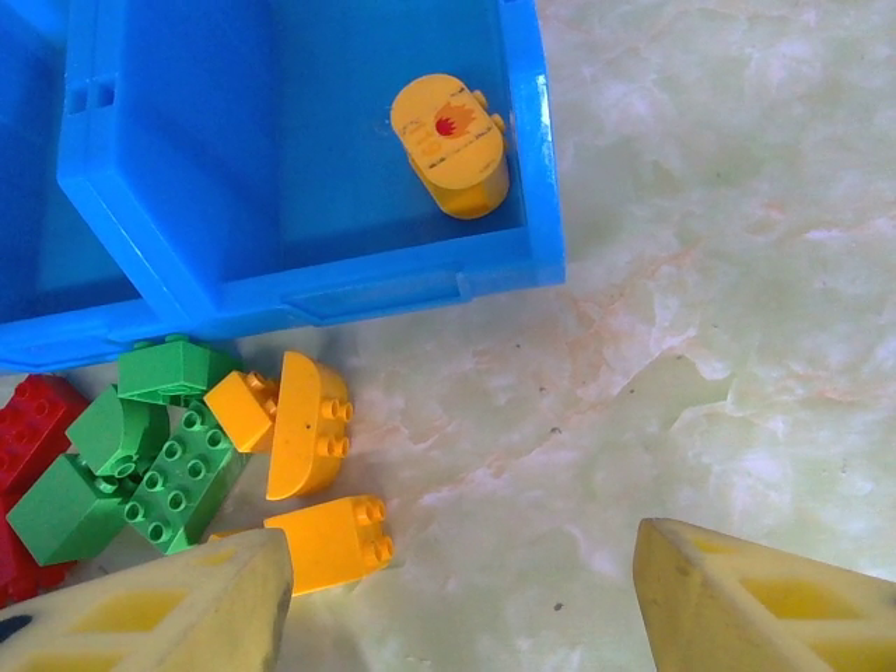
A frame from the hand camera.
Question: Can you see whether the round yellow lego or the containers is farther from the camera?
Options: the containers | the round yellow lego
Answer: the round yellow lego

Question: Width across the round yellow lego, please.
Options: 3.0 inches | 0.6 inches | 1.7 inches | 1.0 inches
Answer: 1.7 inches

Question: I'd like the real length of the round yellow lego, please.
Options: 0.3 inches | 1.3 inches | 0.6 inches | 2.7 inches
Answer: 2.7 inches

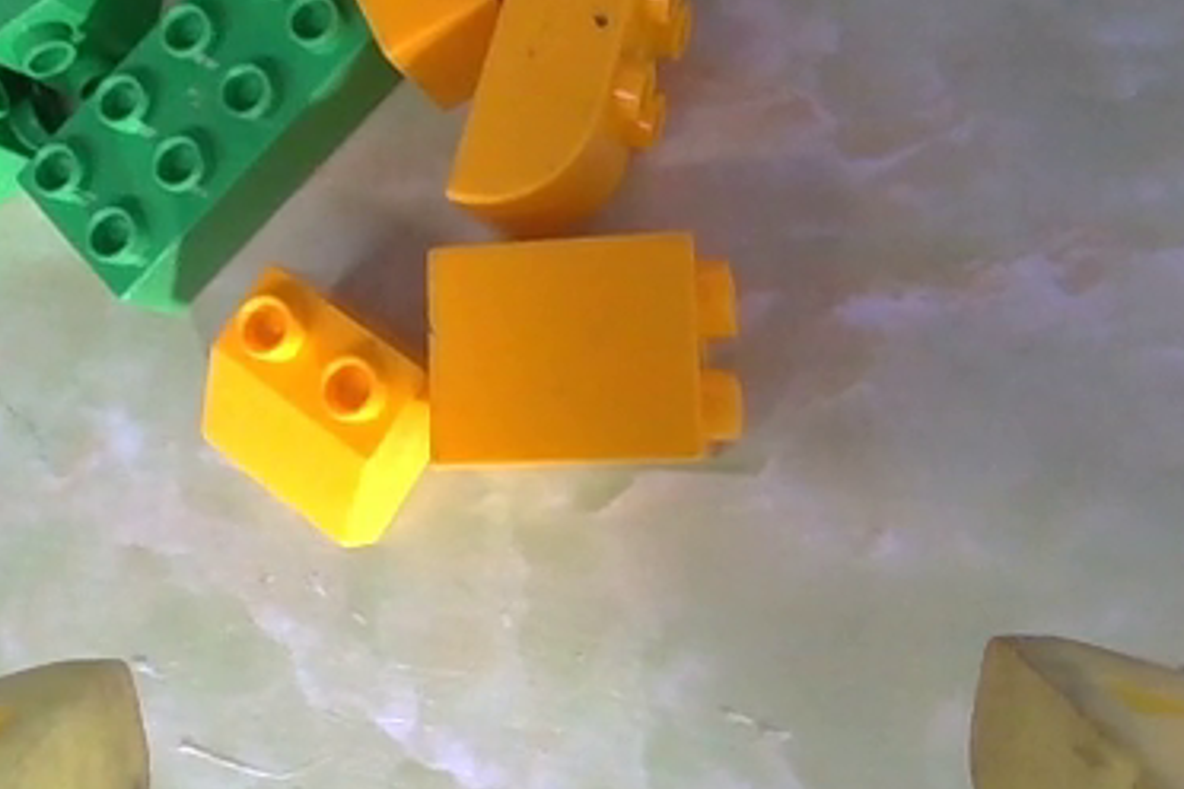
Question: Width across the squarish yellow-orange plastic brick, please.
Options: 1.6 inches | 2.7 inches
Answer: 1.6 inches

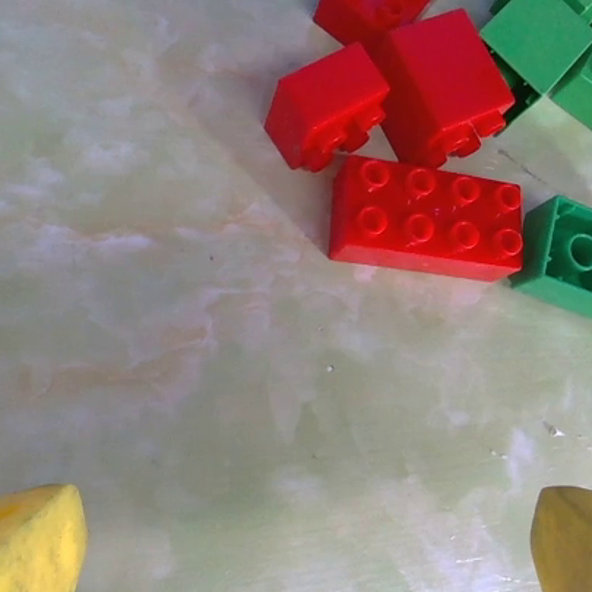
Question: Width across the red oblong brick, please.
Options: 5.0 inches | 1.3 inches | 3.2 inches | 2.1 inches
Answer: 1.3 inches

